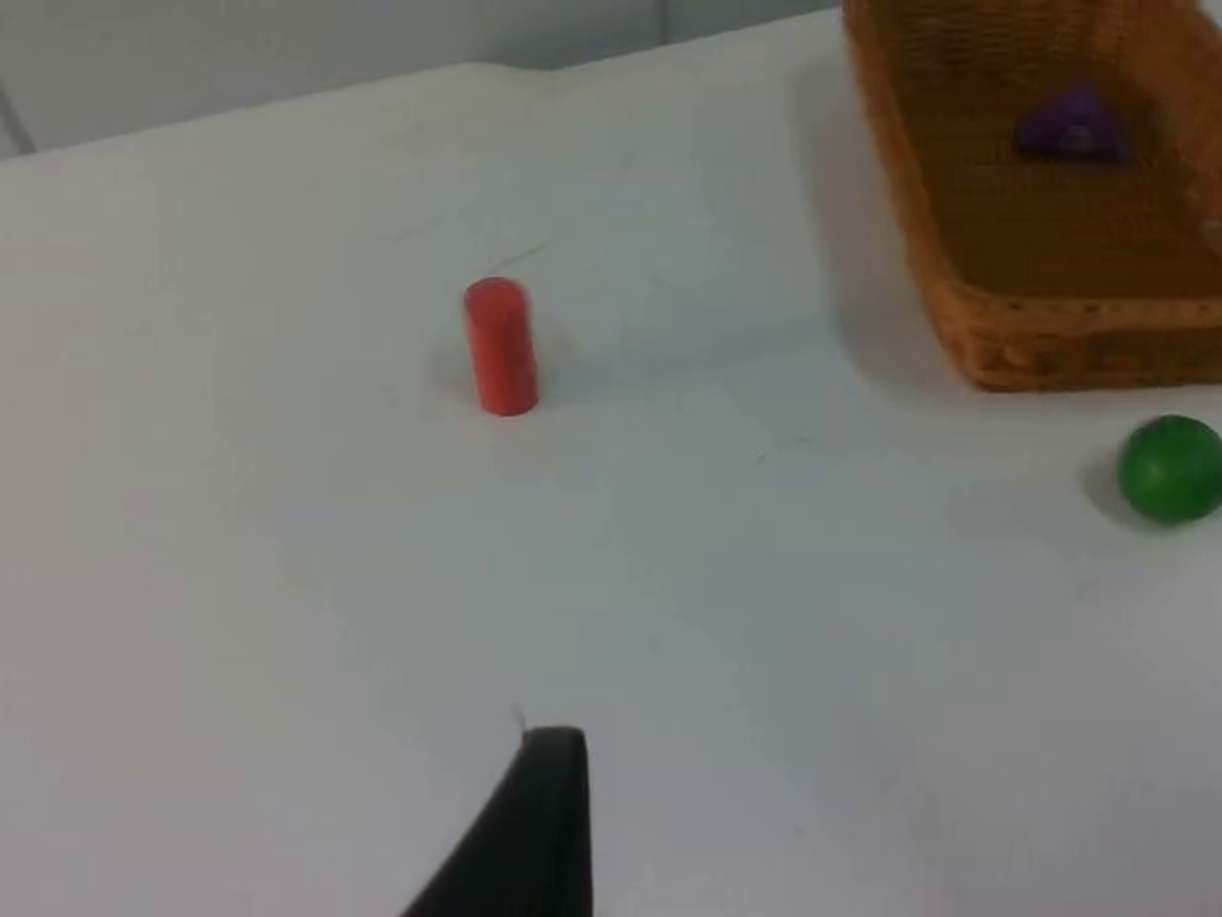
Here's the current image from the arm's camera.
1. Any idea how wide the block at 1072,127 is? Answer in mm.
36
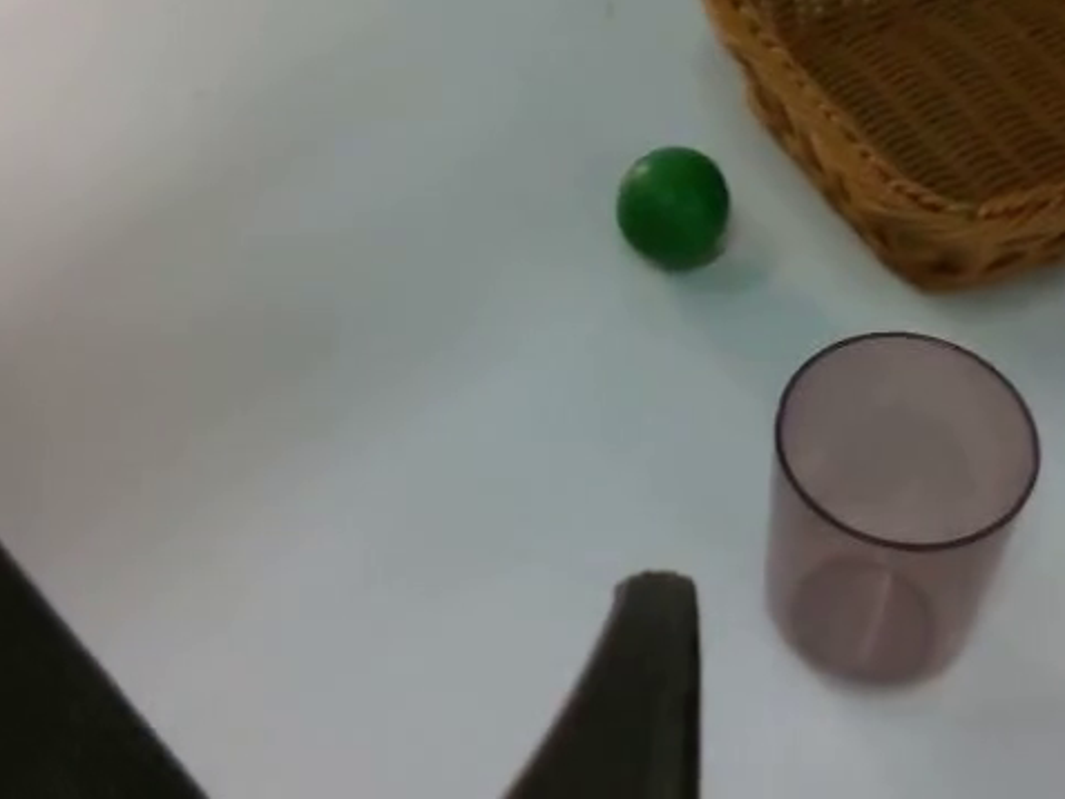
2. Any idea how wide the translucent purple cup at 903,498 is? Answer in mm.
63
